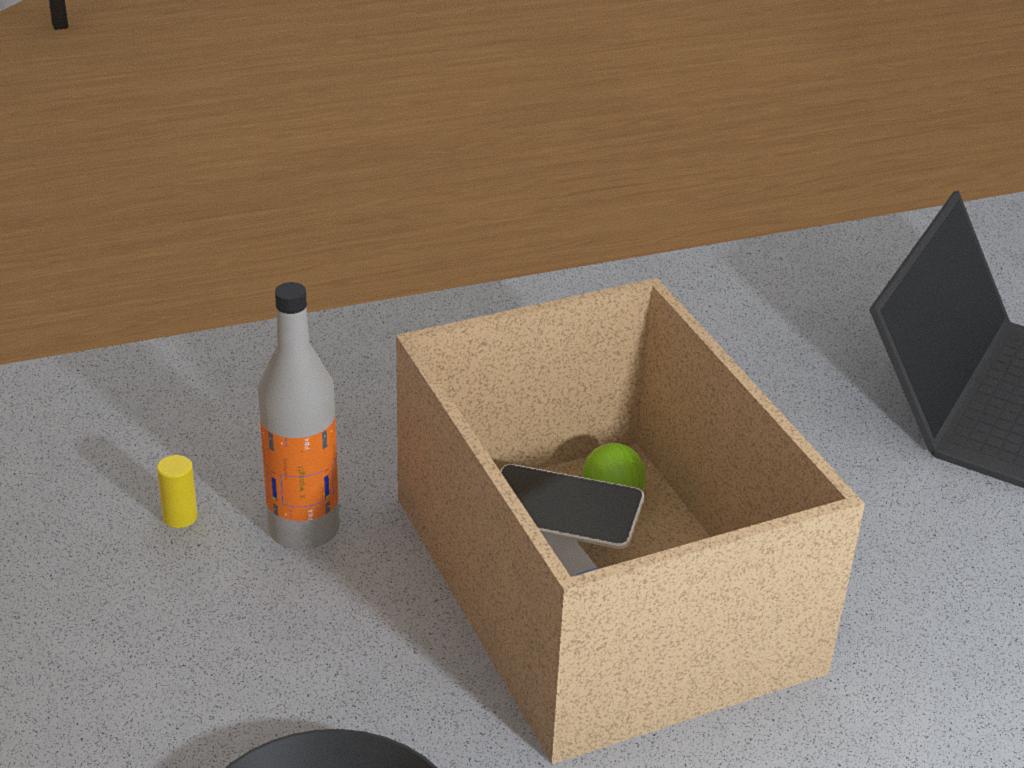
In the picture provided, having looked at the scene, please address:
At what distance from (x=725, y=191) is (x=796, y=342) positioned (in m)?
1.655

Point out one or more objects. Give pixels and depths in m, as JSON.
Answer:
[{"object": "bottle", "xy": [298, 432], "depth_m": 1.641}, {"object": "phone", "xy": [577, 505], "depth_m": 1.720}]

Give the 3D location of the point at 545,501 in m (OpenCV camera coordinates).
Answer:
(0.035, 0.123, 1.728)

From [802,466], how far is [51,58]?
305.2 cm

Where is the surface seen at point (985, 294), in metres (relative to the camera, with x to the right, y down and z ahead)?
(0.591, -0.112, 2.058)

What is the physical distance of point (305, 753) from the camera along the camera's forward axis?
1476 mm

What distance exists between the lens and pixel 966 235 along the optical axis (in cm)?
204.2

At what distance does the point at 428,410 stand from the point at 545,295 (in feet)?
1.791

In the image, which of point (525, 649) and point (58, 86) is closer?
point (525, 649)

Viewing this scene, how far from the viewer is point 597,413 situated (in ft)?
6.028

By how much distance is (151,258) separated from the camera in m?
3.379

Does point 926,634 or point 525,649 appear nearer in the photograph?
point 525,649

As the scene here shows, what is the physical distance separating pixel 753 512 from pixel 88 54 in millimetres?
2947

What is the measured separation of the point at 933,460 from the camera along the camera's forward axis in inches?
74.39

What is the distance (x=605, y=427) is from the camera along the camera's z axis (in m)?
1.855

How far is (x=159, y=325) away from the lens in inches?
125.53

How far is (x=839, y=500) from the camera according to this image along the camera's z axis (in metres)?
1.501

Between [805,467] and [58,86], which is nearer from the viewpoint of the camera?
[805,467]
